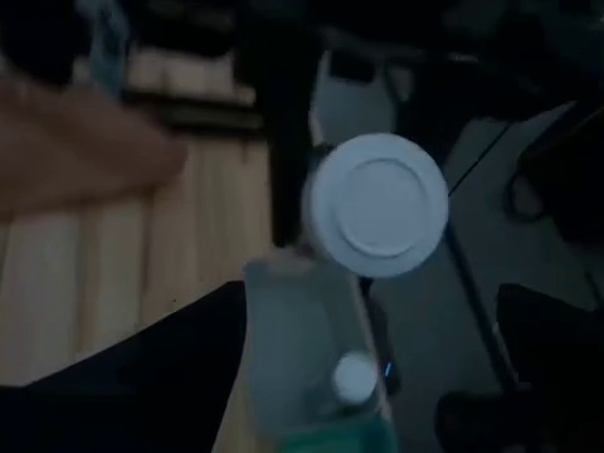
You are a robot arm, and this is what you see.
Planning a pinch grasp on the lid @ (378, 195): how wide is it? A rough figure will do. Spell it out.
Two inches

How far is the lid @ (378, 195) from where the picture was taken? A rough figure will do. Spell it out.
Five inches

